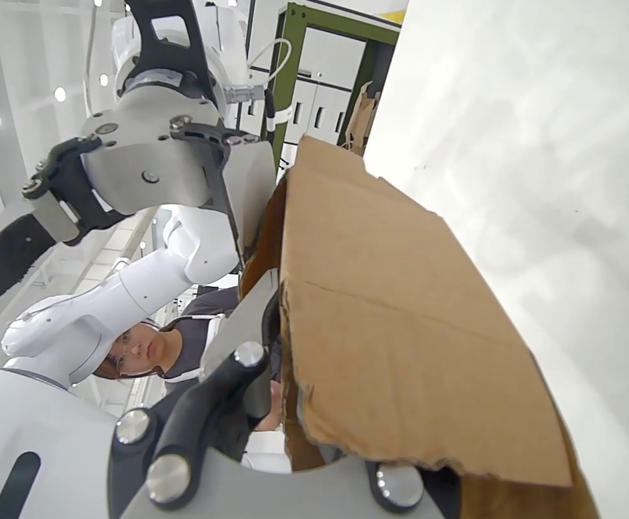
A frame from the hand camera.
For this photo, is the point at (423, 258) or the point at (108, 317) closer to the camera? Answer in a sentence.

Between the point at (423, 258) and the point at (108, 317), the one closer to the camera is the point at (423, 258).

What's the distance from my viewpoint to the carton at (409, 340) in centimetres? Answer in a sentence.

As far as I can tell, the carton at (409, 340) is 7.8 centimetres from the camera.

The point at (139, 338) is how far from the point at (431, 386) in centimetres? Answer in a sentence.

The vector from the point at (431, 386) to the point at (139, 338) has a length of 91.7 centimetres.

